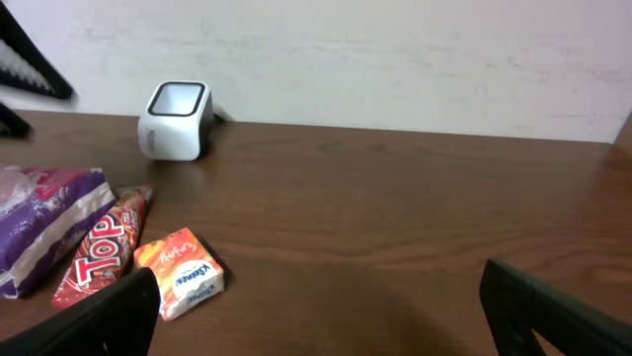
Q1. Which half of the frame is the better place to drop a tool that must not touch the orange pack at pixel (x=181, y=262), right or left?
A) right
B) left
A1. A

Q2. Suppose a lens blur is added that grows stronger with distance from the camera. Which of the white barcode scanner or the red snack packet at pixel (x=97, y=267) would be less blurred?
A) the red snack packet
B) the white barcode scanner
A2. A

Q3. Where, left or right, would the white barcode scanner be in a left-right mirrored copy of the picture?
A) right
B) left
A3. A

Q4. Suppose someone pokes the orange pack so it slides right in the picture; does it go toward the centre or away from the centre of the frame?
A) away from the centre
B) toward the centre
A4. B

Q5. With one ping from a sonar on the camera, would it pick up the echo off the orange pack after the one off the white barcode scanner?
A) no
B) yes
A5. A

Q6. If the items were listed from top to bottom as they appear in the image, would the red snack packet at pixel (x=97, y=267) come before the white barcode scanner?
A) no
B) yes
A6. A

